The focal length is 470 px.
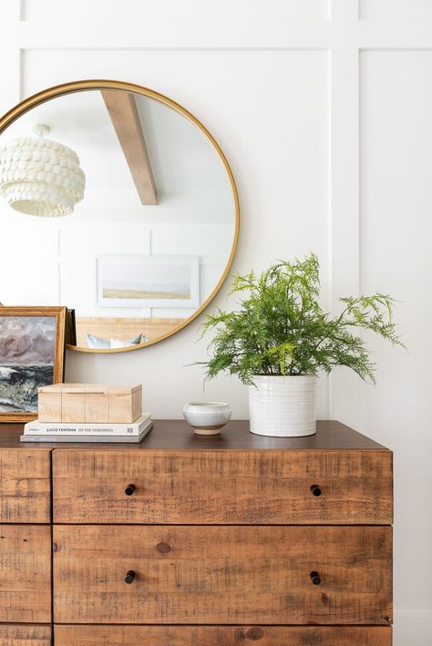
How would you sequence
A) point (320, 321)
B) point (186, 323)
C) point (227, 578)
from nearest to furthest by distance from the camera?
1. point (227, 578)
2. point (320, 321)
3. point (186, 323)

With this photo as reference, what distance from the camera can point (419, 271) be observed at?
1619mm

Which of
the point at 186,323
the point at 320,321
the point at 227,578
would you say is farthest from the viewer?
the point at 186,323

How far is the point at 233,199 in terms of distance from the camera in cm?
159

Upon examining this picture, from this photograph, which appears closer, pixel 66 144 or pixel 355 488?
pixel 355 488

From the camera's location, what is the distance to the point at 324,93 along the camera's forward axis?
1.62 metres

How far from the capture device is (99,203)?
160 cm

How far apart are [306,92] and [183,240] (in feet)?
2.21

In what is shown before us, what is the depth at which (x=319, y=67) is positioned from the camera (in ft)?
5.31

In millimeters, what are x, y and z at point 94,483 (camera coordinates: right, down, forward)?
(-292, 385, 1120)

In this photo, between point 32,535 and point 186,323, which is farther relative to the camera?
point 186,323

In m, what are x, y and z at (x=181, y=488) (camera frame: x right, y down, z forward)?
(-0.08, 0.40, 1.11)

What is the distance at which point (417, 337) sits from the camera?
1618 mm

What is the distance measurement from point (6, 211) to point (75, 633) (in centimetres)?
128

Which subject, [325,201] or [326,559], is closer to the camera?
[326,559]

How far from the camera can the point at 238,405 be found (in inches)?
63.0

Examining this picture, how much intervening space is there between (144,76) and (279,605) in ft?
5.43

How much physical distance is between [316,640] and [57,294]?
1.25 m

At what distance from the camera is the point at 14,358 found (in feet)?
4.97

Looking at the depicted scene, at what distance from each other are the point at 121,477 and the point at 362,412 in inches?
34.6

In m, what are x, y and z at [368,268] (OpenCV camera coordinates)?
(0.53, -0.19, 1.62)

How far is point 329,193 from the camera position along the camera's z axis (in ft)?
5.32

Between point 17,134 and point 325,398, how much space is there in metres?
1.39
